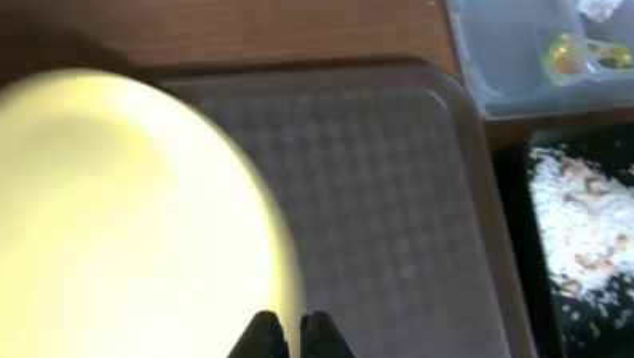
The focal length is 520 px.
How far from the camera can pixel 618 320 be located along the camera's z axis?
0.47m

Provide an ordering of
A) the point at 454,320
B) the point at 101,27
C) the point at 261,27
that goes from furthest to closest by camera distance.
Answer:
the point at 454,320, the point at 261,27, the point at 101,27

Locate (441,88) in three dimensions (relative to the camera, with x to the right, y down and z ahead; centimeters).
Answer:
(9.4, -6.9, 40.0)

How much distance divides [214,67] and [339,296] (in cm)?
16.4

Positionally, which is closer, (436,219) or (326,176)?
(326,176)

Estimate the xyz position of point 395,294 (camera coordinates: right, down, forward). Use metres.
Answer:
(0.052, 0.078, 0.357)

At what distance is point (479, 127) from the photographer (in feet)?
1.33

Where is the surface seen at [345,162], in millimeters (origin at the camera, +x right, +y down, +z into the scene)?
(19, -12, 354)

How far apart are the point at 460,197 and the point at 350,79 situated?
125 mm

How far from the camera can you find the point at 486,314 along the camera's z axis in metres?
0.40

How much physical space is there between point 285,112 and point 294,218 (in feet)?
0.22

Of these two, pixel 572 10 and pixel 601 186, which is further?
pixel 601 186

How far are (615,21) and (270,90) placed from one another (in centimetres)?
39.0

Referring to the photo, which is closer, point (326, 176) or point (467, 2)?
point (326, 176)

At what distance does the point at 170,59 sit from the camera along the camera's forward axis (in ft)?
1.00

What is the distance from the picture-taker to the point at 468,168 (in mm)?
406

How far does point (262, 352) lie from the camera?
77 mm

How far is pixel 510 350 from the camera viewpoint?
400 millimetres

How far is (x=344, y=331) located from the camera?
1.094 feet

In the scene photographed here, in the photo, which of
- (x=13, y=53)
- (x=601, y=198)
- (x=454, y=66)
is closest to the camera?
(x=13, y=53)

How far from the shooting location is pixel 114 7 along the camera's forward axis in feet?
0.96

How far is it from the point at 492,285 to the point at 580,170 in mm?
151

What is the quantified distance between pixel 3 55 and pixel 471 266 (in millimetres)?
336
